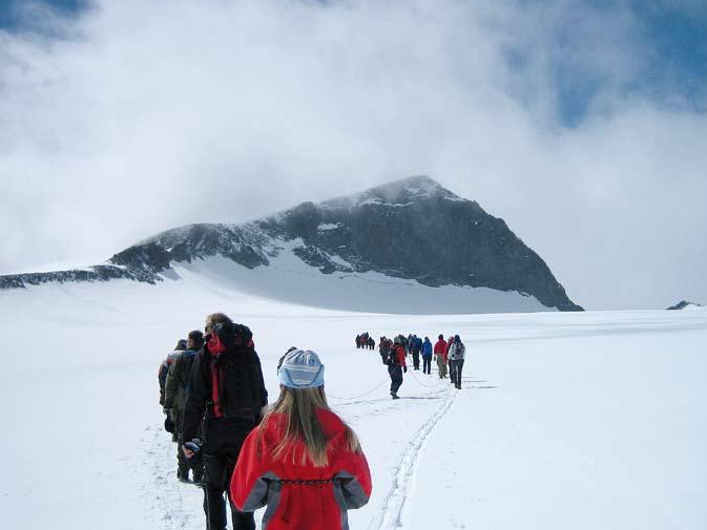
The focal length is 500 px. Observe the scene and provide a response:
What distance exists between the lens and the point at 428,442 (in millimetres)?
8471

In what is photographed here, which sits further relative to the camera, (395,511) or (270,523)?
(395,511)

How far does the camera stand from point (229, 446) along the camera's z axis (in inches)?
168

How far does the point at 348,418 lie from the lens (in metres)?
11.4

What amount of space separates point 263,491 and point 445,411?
9.64 metres

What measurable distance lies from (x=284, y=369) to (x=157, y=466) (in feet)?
19.0

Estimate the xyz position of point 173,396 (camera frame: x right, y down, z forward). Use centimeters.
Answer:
(-233, 171, 665)

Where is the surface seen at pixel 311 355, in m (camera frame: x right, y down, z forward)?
(-0.23, 0.49, 2.76)

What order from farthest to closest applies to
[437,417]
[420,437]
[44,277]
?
[44,277]
[437,417]
[420,437]

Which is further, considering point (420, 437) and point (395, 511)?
point (420, 437)

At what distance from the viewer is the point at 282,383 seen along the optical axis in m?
2.73

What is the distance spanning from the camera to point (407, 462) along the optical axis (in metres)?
7.26

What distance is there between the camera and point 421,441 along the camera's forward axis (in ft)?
28.2

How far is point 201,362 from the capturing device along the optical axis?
4321 millimetres

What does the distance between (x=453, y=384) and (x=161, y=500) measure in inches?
491

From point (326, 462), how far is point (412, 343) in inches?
909

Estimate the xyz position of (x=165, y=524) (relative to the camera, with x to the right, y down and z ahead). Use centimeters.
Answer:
(-194, 269, 529)

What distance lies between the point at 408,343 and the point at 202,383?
23048 millimetres

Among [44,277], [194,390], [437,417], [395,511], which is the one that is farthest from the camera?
[44,277]

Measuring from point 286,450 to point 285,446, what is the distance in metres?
0.02

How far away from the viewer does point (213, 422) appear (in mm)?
4271

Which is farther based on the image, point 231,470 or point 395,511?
point 395,511

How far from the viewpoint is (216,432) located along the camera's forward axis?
4.25 m
